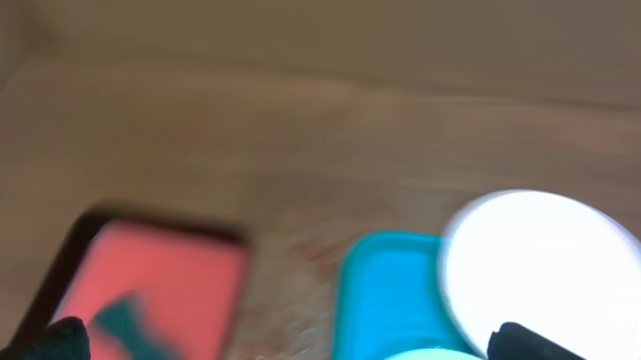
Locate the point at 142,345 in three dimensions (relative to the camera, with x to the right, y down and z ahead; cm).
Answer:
(-16.4, 15.2, 36.4)

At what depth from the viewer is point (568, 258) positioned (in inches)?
16.45

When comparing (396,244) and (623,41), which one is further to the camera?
(623,41)

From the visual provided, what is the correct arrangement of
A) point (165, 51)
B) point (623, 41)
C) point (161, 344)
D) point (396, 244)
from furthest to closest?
point (165, 51) → point (623, 41) → point (396, 244) → point (161, 344)

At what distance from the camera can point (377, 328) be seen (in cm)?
38.7

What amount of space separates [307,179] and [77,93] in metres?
0.351

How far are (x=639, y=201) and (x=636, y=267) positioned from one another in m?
0.120

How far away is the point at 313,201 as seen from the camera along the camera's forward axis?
46.9 cm

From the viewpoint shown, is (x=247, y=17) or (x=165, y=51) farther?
(x=165, y=51)

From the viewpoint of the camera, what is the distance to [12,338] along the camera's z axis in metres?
0.366

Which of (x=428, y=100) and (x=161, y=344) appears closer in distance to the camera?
(x=161, y=344)

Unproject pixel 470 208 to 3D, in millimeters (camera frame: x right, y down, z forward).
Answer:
(164, 32, 469)

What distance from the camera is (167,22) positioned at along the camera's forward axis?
57.7 cm

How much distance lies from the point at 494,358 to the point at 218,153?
444 millimetres

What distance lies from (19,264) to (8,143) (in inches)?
7.29

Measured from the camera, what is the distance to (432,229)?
0.454 metres

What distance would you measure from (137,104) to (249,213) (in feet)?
0.780

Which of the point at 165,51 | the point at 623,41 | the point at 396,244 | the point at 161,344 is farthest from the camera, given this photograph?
the point at 165,51

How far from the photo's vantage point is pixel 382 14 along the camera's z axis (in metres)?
0.514

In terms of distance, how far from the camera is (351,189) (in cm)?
47.9

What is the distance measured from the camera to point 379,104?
1.828 feet

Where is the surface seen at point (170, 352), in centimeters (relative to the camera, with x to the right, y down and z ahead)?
(-13.7, 15.8, 36.2)

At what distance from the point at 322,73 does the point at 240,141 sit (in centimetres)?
16.1
